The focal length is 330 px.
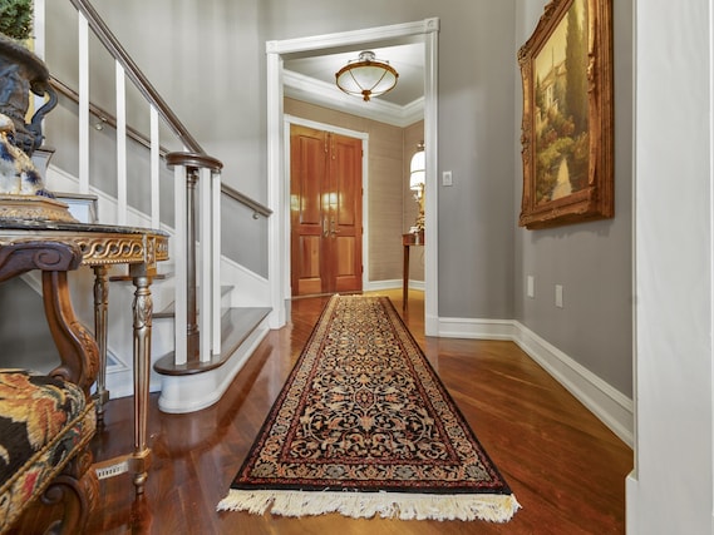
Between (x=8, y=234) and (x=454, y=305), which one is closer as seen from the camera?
(x=8, y=234)

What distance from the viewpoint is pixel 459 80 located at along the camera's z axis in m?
2.39

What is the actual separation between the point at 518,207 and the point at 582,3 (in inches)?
43.8

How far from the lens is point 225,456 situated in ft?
3.22

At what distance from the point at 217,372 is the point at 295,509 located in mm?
773

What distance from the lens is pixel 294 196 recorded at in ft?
13.9

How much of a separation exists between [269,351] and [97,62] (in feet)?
7.57

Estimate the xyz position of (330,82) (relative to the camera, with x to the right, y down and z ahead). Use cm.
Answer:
(-36, -243, 426)

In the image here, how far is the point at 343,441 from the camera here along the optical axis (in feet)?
3.48

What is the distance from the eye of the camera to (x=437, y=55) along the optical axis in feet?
7.96

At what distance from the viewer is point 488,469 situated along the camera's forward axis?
0.94 metres

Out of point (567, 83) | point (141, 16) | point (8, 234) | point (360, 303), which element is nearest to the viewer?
point (8, 234)

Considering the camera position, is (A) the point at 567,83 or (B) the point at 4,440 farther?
(A) the point at 567,83

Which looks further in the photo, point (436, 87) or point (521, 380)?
point (436, 87)

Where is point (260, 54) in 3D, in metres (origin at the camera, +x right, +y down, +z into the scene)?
(-0.79, -1.73, 2.61)

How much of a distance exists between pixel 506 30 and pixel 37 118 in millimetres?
2678

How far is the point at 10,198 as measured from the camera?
2.37ft

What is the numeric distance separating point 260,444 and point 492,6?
298 centimetres

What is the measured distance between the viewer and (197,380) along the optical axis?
1281 mm

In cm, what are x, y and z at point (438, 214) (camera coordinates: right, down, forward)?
(60, -39, 246)

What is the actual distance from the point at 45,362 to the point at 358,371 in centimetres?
134

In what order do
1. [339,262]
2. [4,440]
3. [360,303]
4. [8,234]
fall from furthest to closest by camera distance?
[339,262], [360,303], [8,234], [4,440]

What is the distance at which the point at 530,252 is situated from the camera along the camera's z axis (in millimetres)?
2063
